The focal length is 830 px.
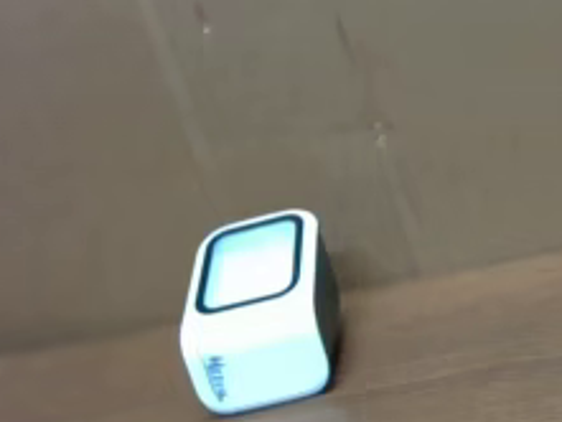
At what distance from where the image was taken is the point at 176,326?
0.73 metres

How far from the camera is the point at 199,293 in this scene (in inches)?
22.43

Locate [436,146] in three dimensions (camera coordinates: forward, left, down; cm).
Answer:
(61.5, -11.7, -4.9)

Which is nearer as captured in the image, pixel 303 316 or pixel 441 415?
pixel 441 415

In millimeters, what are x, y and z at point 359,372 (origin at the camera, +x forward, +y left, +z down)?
(542, -52, 106)

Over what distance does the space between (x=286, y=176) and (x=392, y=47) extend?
135mm

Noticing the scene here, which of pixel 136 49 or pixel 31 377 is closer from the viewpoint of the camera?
pixel 136 49

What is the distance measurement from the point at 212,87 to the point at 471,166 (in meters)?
0.20

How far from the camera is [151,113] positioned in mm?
682

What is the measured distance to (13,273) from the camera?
78.7 centimetres

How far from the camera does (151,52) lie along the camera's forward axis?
663mm

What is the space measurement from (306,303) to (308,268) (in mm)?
33

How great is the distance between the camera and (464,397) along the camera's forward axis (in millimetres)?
465

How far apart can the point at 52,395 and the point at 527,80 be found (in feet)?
1.43

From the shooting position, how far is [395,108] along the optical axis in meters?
0.61

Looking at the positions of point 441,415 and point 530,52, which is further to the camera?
point 530,52

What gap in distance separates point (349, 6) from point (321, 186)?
0.14 metres

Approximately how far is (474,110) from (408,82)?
0.171 feet

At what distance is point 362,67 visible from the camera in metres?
0.61

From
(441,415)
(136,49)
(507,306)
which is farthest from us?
(136,49)

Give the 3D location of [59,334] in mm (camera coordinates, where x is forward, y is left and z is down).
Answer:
(798, 191, 112)

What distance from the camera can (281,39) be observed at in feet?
2.05

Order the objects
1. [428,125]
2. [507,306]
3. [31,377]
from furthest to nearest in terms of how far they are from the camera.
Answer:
[31,377] > [428,125] > [507,306]
